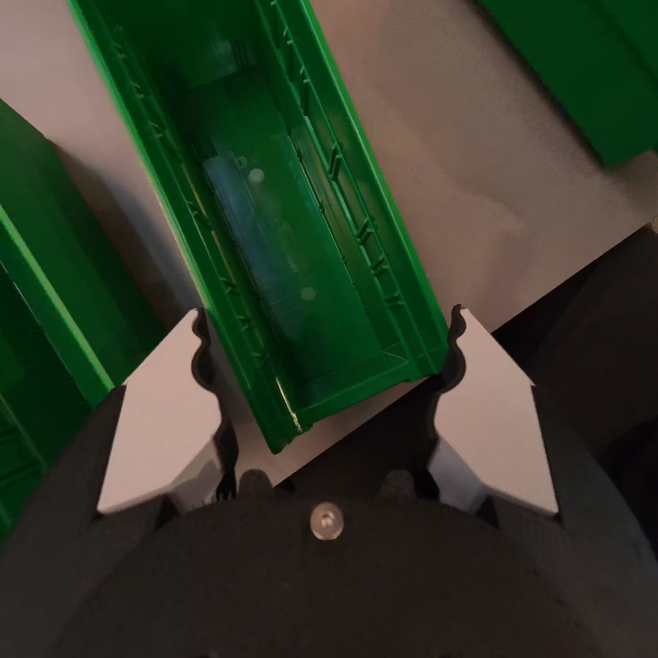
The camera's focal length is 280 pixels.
The real-world distance between the spot at (475, 453) and the spot at (222, 49) is approximately 292 mm.
Looking through the camera, the spot at (608, 20) is about 187 mm away.
The camera sees the spot at (401, 435) at a depth of 247 mm.
From where the picture was taken, the spot at (475, 453) is about 64 mm away.
